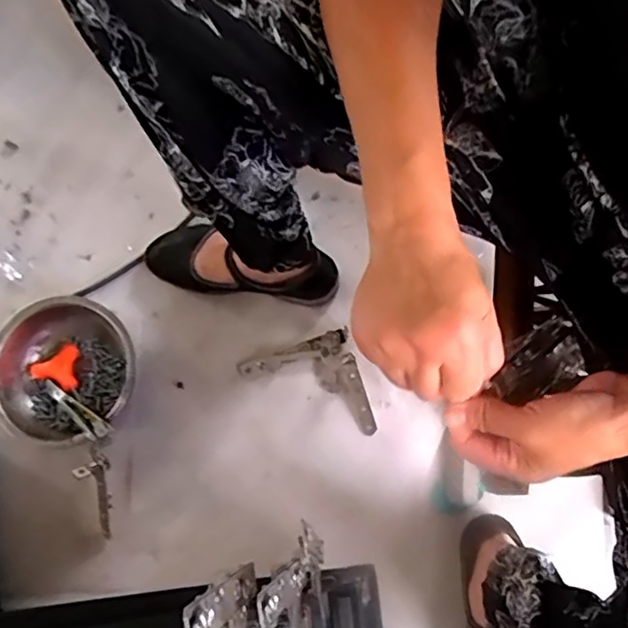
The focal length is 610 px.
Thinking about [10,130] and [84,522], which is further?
[10,130]

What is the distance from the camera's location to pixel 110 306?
882 millimetres

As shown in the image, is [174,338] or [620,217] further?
[174,338]

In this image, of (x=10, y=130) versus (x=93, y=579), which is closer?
(x=93, y=579)

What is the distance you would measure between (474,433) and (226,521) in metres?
0.459

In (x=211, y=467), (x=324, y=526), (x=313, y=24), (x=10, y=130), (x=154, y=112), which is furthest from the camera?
(x=10, y=130)

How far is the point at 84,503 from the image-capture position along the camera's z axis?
2.543 feet

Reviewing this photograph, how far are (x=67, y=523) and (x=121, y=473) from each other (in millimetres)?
87

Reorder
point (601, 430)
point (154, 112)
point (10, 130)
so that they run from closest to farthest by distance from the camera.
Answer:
point (601, 430)
point (154, 112)
point (10, 130)

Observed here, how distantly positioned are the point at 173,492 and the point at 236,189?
39.8 centimetres

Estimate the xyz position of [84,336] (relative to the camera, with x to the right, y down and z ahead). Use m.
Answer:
(-0.296, 0.035, 0.847)

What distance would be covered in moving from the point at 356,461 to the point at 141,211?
0.476 metres

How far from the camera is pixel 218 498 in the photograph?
2.503 ft

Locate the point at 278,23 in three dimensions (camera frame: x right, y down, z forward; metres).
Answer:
(-0.019, -0.177, 0.414)

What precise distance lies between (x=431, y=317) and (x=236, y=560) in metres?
0.488

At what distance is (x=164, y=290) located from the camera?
85.5cm

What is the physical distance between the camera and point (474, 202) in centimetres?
45.0

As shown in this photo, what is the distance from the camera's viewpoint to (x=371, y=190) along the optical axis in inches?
15.15

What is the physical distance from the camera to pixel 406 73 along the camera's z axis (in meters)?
0.371

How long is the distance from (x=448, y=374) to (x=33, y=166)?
82.7cm

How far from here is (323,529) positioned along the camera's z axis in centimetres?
70.9

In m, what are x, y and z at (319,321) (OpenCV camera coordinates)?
(0.010, 0.013, 0.824)

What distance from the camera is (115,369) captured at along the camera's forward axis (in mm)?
834
